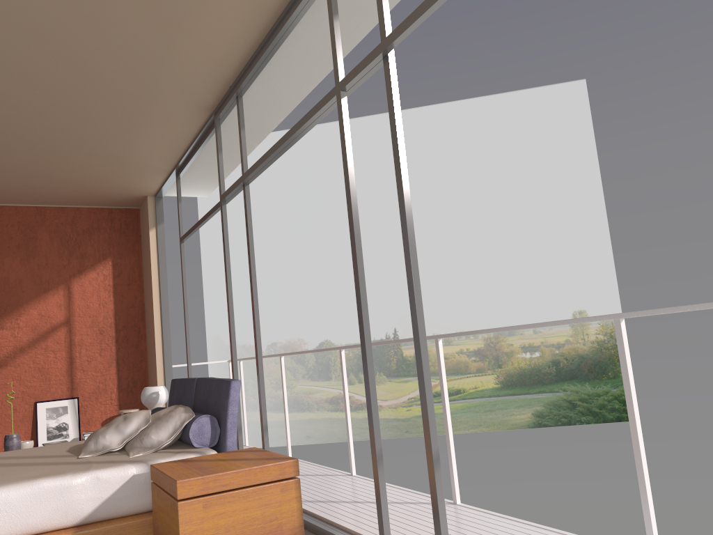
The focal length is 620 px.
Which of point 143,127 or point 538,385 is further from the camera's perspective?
point 538,385

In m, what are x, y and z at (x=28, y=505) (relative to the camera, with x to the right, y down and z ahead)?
(-1.58, 1.14, 2.96)

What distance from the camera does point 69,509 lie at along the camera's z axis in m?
3.04

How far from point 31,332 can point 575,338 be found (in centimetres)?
1928

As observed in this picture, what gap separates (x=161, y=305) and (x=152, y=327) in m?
0.30

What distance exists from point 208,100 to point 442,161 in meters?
19.8

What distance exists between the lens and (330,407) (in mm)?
23886

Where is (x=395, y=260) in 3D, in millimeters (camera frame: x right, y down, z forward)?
(1504, -257, 24030)

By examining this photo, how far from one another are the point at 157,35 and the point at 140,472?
2.67 m

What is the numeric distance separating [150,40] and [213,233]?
72.7 feet

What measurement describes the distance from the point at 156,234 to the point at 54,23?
3982 millimetres

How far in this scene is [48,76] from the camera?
4356 millimetres

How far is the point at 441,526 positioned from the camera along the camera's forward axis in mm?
2576

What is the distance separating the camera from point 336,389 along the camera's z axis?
942 inches

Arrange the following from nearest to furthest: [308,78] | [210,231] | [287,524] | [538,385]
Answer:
[287,524]
[308,78]
[538,385]
[210,231]

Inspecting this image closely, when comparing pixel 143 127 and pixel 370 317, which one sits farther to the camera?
pixel 370 317

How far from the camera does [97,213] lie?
25.5 ft

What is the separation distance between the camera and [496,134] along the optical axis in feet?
78.1

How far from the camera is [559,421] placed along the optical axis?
22.2 metres

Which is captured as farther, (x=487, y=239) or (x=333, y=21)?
(x=487, y=239)

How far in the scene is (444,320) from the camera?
2340cm

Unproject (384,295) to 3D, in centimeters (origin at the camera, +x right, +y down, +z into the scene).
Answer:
(107, 107, 2397)

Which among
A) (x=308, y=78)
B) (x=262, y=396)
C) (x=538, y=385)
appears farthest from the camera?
(x=538, y=385)
